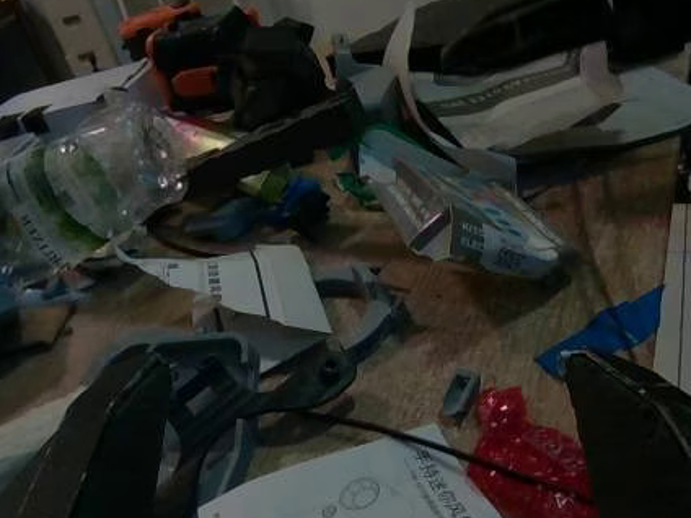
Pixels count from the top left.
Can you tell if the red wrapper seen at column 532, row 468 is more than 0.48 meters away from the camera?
no
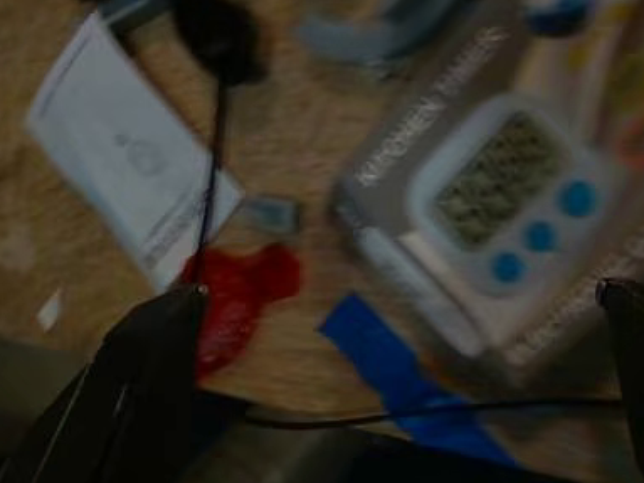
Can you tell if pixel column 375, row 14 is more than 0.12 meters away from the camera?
yes
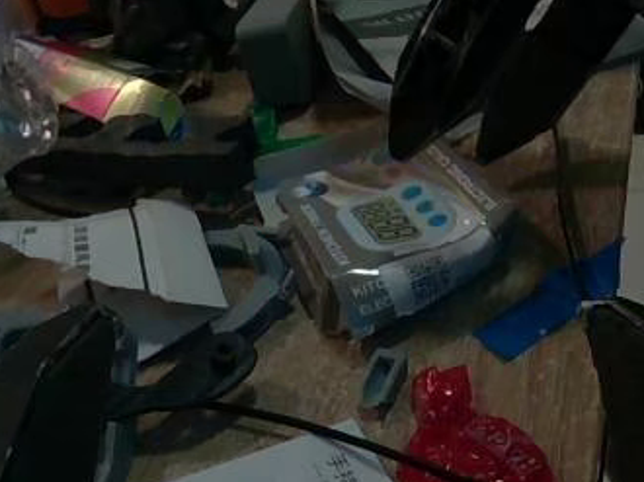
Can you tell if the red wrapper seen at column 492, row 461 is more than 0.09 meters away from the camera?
yes
